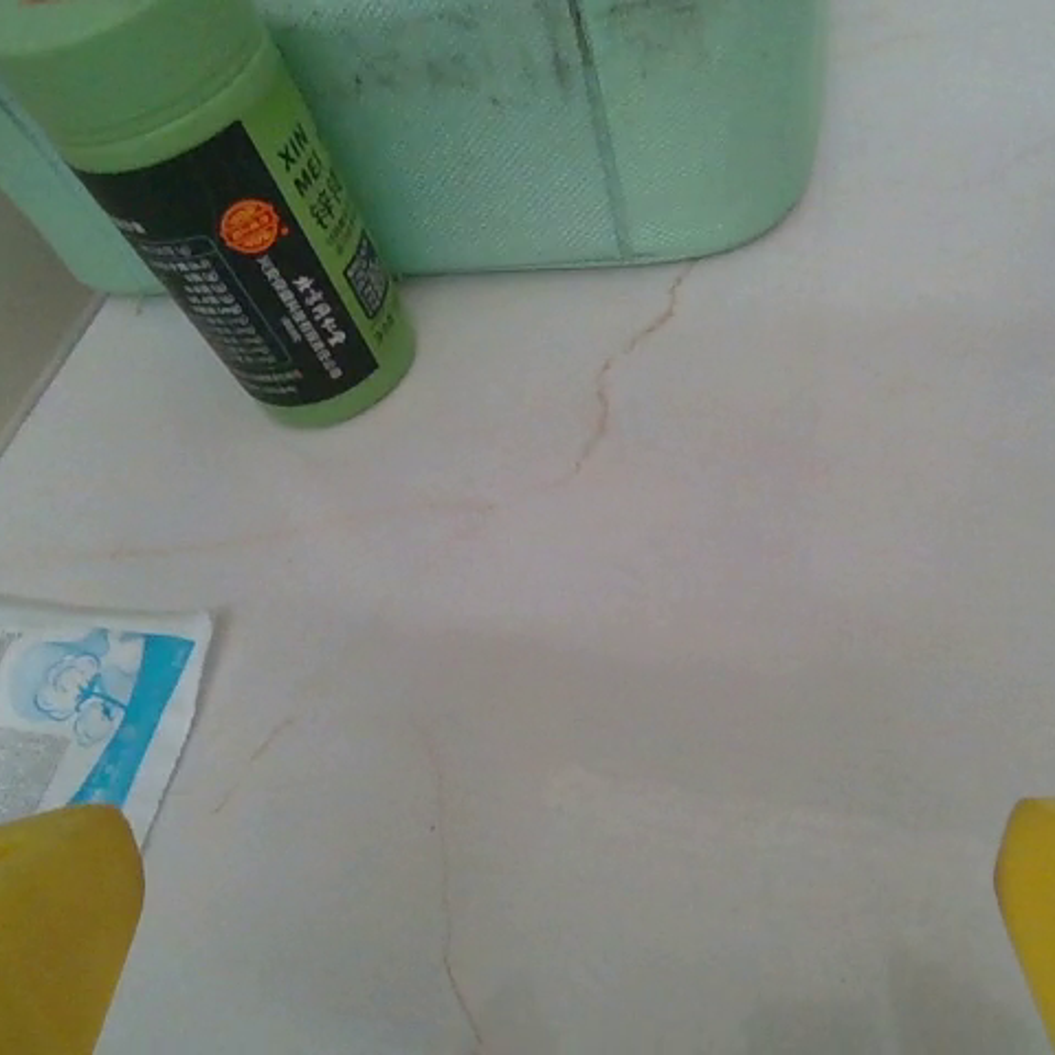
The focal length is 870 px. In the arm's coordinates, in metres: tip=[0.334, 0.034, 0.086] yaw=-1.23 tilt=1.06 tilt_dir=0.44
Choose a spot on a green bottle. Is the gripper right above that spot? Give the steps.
Green bottle: pixel (256, 242)
Where the gripper would land: (640, 949)
Error right in the image ≈ -0.068 m
Error up in the image ≈ 0.132 m
Image right, in the arm's axes = (cos(yaw), sin(yaw)) = (cos(-1.23), sin(-1.23)) = (0.334, -0.942)
Image up, in the arm's axes = (-sin(yaw), cos(yaw)) = (0.942, 0.334)
Move = error right × image right + error up × image up = -0.068 × (0.334, -0.942) + 0.132 × (0.942, 0.334) = (0.102, 0.108) m
Target = tip + move = (0.334, 0.034) + (0.102, 0.108) = (0.436, 0.142) m
Distance to move = √(0.102² + 0.108²) = 0.149 m
Lined up (within 0.02 m)? 0.149 ≥ 0.02, so no
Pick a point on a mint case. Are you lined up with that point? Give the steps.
Mint case: pixel (550, 132)
Where the gripper would land: (640, 949)
Error right in the image ≈ -0.004 m
Error up in the image ≈ 0.170 m
Image right, in the arm's axes = (cos(yaw), sin(yaw)) = (cos(-1.23), sin(-1.23)) = (0.334, -0.942)
Image up, in the arm's axes = (-sin(yaw), cos(yaw)) = (0.942, 0.334)
Move = error right × image right + error up × image up = -0.004 × (0.334, -0.942) + 0.170 × (0.942, 0.334) = (0.159, 0.061) m
Target = tip + move = (0.334, 0.034) + (0.159, 0.061) = (0.493, 0.095) m
Distance to move = √(0.159² + 0.061²) = 0.170 m
Lined up (within 0.02 m)? 0.170 ≥ 0.02, so no
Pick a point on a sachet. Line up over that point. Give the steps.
Sachet: pixel (12, 715)
Where the gripper would land: (640, 949)
Error right in the image ≈ -0.142 m
Error up in the image ≈ 0.054 m
Image right, in the arm's axes = (cos(yaw), sin(yaw)) = (cos(-1.23), sin(-1.23)) = (0.334, -0.942)
Image up, in the arm's axes = (-sin(yaw), cos(yaw)) = (0.942, 0.334)
Move = error right × image right + error up × image up = -0.142 × (0.334, -0.942) + 0.054 × (0.942, 0.334) = (0.003, 0.152) m
Target = tip + move = (0.334, 0.034) + (0.003, 0.152) = (0.337, 0.186) m
Distance to move = √(0.003² + 0.152²) = 0.152 m
Lined up already (within 0.02 m)? 0.152 ≥ 0.02, so no
